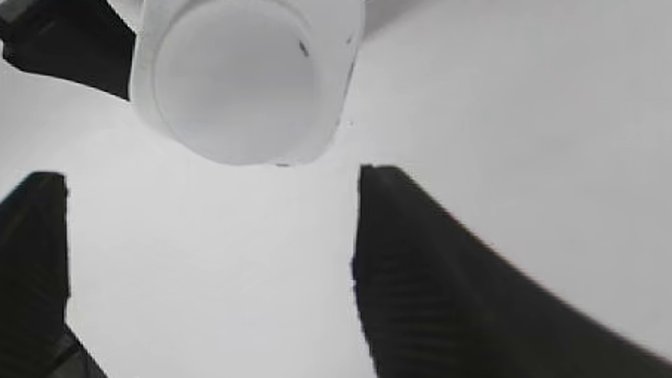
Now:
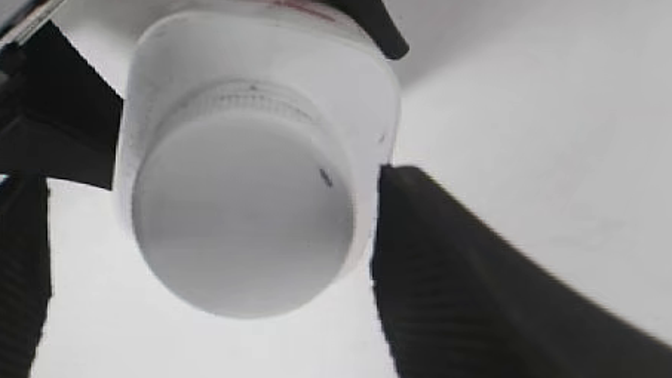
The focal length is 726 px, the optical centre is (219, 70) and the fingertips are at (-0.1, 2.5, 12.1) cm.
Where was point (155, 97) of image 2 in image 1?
[168, 0]
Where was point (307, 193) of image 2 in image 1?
[291, 62]
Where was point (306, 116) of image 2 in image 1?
[291, 9]
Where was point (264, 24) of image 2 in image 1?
out of view
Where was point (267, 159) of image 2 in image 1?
[261, 34]
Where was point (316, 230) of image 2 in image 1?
[297, 88]
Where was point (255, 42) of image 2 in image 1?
out of view
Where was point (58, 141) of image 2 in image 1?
[84, 48]
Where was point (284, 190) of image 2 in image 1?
[273, 59]
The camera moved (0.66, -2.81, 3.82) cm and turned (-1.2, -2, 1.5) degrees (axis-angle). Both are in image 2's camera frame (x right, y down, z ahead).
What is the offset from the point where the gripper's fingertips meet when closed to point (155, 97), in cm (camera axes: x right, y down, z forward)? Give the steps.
Match in image 1: (168, 0)
Lens distortion: small
Corrected for the turn = (168, 0) rotated by (1.2, 2, -1.5) degrees = (191, -14)
Shift in y = -14 - 97 = -111 px
Pixels from centre = -14 - 70 = -84 px
Depth = (focal length × move down - pixels from centre × move ahead) / shift = (726 × (-2.81) - (-84) × 3.82) / (-111) = (-2040.06 - (-320.88)) / (-111) = -1719.18 / (-111) = 15.5 cm
Right of the camera = (x - centre x) × depth / focal length = (155 - 219) × 15.5 / 726 = -1.4 cm
Down from the camera = (y - centre y) × depth / focal length = (97 - 70) × 15.5 / 726 = 0.6 cm
From the fingertips = (right, down, depth) - fingertips = (-1.4, 0.6, 15.5) - (-0.1, 2.5, 12.1) = (-1.3, -1.9, 3.4) cm
If I closed now, would that point be between the fingertips? no
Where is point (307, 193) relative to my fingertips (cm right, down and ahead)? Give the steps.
Match in image 1: (291, 62)
Lens distortion: small
Corrected for the turn = (291, 62) rotated by (1.2, 2, -1.5) degrees = (316, 44)
Shift in y = 44 - 193 = -149 px
Pixels from centre = 44 - 70 = -26 px
Depth = (focal length × move down - pixels from centre × move ahead) / shift = (726 × (-2.81) - (-26) × 3.82) / (-149) = (-2040.06 - (-99.32)) / (-149) = -1940.74 / (-149) = 13.0 cm
Right of the camera = (x - centre x) × depth / focal length = (307 - 219) × 13.0 / 726 = 1.6 cm
Down from the camera = (y - centre y) × depth / focal length = (193 - 70) × 13.0 / 726 = 2.2 cm
From the fingertips = (right, down, depth) - fingertips = (1.6, 2.2, 13.0) - (-0.1, 2.5, 12.1) = (1.7, -0.3, 0.9) cm
If I closed now, would that point be between the fingertips? maybe
